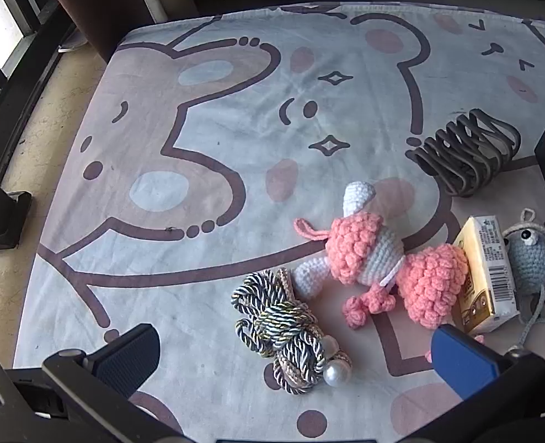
the depth at pixel x=54, y=307? Measure in mm. A rough figure will do. -> 351
How much distance separates the camera from pixel x=523, y=127? Measure in mm. A rough figure will do. -> 376
what is distance of pixel x=133, y=124 to the camera
Measure in mm. A rough figure will do. -> 448
Please report how much more distance separates the camera from pixel x=111, y=49 than from pixel x=436, y=234. Measure in mm. A rough figure will do. -> 240
Relative to the camera, is pixel x=543, y=262 farther off than pixel x=283, y=172? -> no
how far pixel x=54, y=307 from pixel x=283, y=172
Measure in mm. A rough figure will do. -> 256
